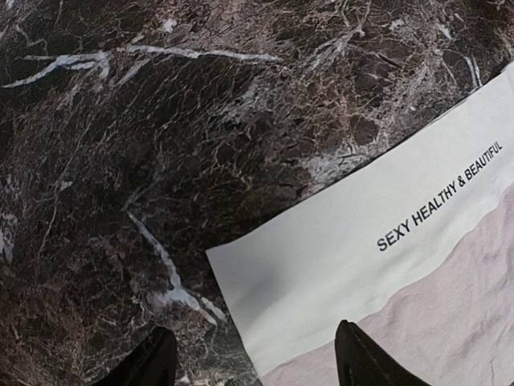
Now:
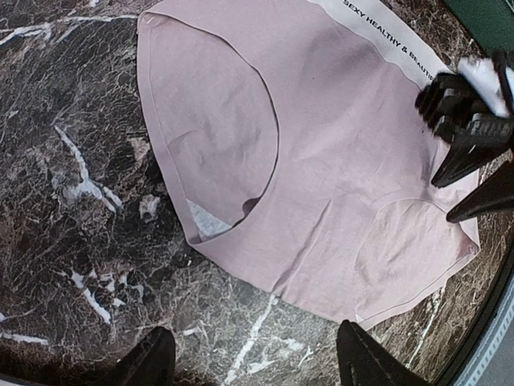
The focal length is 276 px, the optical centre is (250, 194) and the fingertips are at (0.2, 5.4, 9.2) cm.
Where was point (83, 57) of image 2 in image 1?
[161, 113]
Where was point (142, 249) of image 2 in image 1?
[246, 361]
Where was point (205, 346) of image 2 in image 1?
out of view
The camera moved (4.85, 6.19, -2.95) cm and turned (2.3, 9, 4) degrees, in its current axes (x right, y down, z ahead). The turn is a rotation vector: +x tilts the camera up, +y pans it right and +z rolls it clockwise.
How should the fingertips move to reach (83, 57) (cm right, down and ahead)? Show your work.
Same point in image 1: (161, 113)
Lens distortion: too large to triangulate
Estimated depth ≈ 14.7 cm
Right of the camera ≈ -11.3 cm
Down from the camera ≈ -9.2 cm
From the fingertips = (right, down, depth) − fingertips = (-11.3, -9.2, 14.7) − (0.2, 5.4, 9.2) = (-11.5, -14.6, 5.5) cm
Between the fingers? no
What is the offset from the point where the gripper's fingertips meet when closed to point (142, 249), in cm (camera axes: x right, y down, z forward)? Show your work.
Same point in image 1: (246, 361)
Lens distortion: too large to triangulate
Estimated depth ≈ 15.4 cm
Right of the camera ≈ -6.4 cm
Down from the camera ≈ 3.3 cm
From the fingertips = (right, down, depth) − fingertips = (-6.4, 3.3, 15.4) − (0.2, 5.4, 9.2) = (-6.6, -2.1, 6.2) cm
Between the fingers? no
